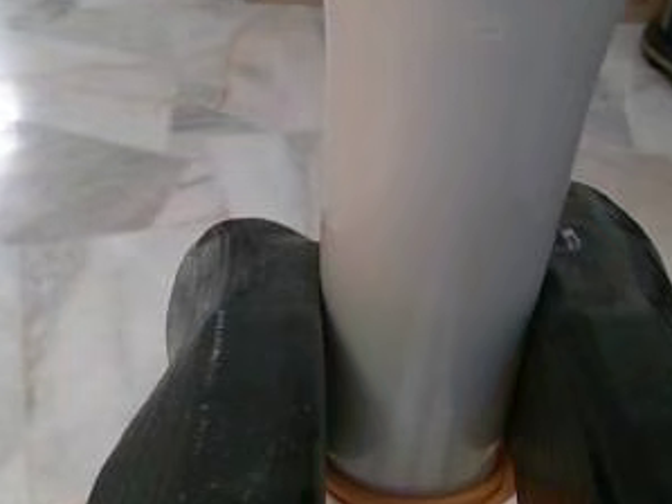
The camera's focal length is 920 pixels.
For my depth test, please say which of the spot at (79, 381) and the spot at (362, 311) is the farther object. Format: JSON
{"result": "spot at (79, 381)"}

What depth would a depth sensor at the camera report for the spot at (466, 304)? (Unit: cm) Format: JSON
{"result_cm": 7.7}

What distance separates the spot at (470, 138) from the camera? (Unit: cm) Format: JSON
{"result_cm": 6.7}

